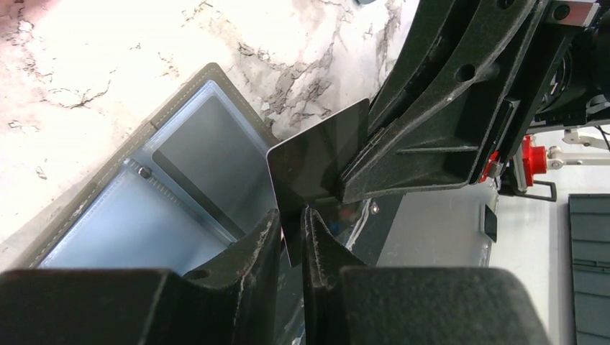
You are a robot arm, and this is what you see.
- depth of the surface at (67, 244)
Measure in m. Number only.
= 0.138
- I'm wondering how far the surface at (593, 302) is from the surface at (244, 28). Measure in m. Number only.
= 2.670
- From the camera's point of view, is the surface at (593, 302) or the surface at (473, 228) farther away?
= surface at (593, 302)
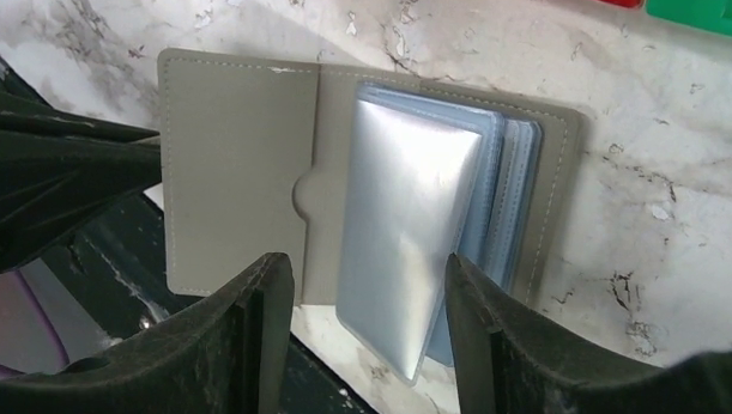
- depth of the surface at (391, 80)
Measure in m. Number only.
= 0.194
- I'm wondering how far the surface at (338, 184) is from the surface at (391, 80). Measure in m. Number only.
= 0.044
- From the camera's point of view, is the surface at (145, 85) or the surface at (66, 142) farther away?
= surface at (145, 85)
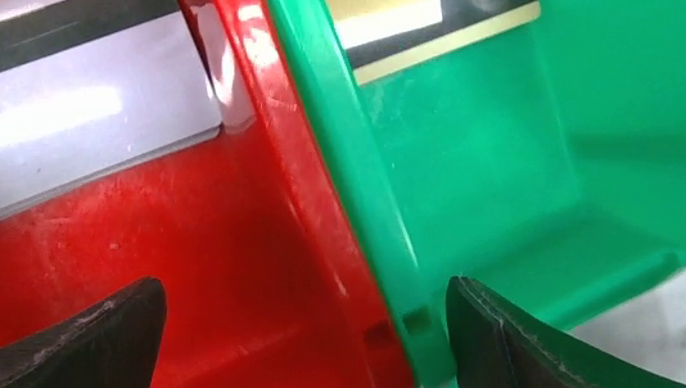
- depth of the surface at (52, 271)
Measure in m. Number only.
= 0.180
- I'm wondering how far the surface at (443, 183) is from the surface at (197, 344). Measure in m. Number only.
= 0.109
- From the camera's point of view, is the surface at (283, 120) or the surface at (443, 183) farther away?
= surface at (443, 183)
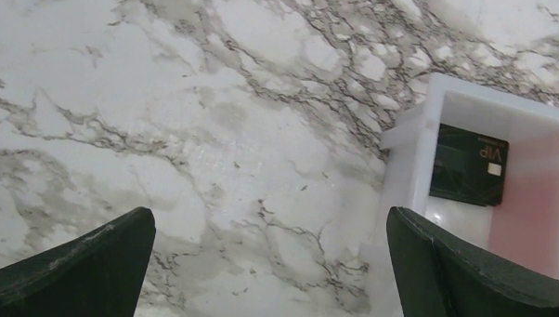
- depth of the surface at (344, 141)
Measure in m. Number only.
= 0.326
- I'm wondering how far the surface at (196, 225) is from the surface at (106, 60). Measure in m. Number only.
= 0.143
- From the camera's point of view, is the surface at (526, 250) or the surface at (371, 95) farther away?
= surface at (371, 95)
